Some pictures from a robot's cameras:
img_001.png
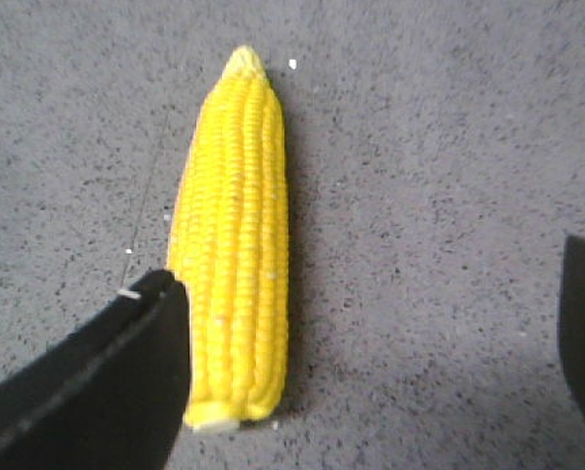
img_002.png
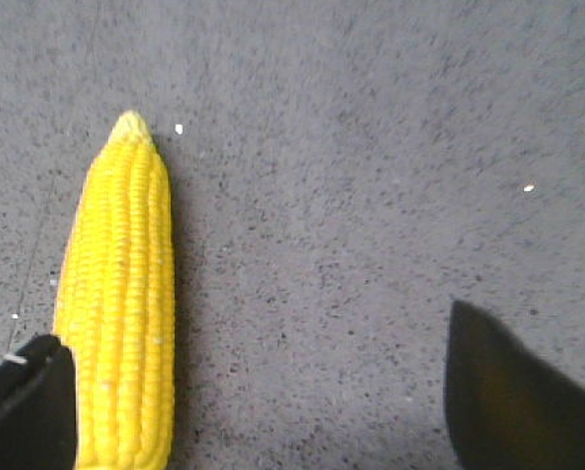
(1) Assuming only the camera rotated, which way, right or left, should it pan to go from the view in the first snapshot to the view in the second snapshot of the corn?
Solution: right
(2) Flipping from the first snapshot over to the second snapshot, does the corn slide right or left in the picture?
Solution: left
